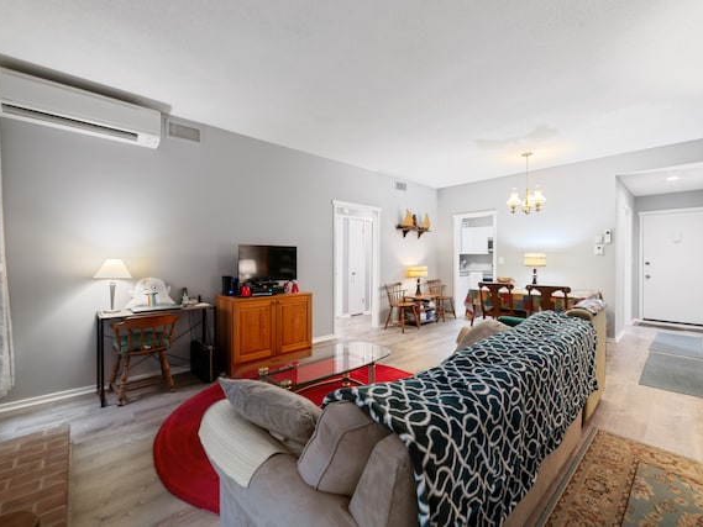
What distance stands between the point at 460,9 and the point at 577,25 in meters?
0.80

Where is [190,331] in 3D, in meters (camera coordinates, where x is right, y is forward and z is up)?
(-1.79, 3.76, -0.76)

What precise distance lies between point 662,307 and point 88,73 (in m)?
8.96

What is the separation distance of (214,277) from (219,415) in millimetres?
2850

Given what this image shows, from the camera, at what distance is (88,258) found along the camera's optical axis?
126 inches

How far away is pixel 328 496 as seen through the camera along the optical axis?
911 mm

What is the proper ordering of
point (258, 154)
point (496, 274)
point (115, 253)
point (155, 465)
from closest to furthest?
point (155, 465)
point (115, 253)
point (258, 154)
point (496, 274)

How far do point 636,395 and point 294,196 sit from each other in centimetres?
443

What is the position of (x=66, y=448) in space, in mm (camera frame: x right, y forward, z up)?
(-1806, 2168, -1177)

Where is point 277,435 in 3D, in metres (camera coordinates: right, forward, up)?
(-0.26, 1.17, -0.61)

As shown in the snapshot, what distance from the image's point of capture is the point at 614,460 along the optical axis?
1.95 metres

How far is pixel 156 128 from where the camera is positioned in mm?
3244

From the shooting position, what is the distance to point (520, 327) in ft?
6.72

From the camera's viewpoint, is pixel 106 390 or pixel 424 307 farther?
pixel 424 307

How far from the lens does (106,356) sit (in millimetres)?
3255

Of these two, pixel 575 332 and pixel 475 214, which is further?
pixel 475 214

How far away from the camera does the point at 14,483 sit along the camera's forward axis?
6.09 ft

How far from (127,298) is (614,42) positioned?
4.62 metres

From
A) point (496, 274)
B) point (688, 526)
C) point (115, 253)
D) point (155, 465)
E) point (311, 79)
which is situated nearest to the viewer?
point (688, 526)

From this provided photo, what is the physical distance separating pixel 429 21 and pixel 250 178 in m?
2.84

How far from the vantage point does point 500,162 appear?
16.5 feet

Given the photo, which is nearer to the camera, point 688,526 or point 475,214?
point 688,526

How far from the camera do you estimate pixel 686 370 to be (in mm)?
3427
